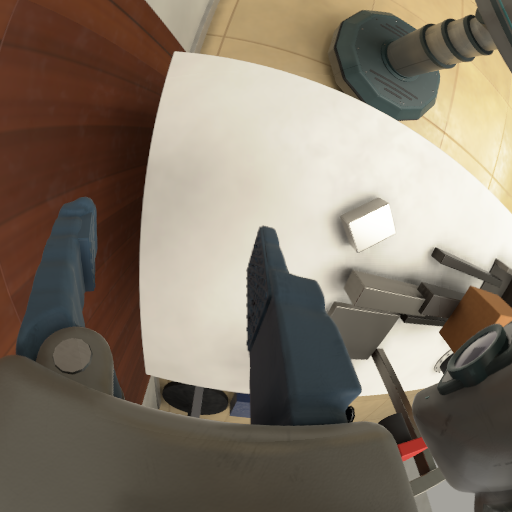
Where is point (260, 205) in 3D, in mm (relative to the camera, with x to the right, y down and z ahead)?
(5, -59, 272)

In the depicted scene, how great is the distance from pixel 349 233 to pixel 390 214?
0.189 feet

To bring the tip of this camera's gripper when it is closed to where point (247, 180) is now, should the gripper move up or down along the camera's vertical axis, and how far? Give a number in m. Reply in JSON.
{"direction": "up", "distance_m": 0.081}

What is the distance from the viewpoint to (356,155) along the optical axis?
0.24 metres

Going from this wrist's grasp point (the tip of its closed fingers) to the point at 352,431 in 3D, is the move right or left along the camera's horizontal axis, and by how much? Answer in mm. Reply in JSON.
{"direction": "right", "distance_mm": 20}

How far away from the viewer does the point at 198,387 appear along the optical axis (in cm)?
88.8

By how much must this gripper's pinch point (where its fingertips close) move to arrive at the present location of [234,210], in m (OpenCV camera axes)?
(-0.023, -0.049, 0.129)

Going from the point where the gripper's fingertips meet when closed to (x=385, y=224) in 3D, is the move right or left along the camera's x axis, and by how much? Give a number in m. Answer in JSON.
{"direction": "right", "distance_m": 0.160}

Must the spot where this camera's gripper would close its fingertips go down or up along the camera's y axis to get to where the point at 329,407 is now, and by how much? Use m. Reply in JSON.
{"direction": "down", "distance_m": 0.038}

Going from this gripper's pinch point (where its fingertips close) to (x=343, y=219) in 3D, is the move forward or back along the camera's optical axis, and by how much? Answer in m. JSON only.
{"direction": "forward", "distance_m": 0.124}

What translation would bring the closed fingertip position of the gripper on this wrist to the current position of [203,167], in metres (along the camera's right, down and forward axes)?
(-0.056, -0.095, 0.104)

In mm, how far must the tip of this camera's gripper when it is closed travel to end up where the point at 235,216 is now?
141

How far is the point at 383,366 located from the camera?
1.152 ft

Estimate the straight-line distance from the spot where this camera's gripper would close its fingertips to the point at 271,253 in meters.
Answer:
0.04

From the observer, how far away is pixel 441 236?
0.975ft

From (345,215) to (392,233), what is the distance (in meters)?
0.07

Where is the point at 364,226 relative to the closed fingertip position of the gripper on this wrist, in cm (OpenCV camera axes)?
(13.0, -3.0, 11.3)

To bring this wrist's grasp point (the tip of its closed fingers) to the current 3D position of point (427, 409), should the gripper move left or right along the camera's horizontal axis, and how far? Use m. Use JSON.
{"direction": "right", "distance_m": 0.061}

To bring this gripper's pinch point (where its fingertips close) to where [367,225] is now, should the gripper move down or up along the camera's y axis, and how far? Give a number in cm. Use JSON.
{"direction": "up", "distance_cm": 3.1}

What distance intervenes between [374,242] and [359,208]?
0.05 meters
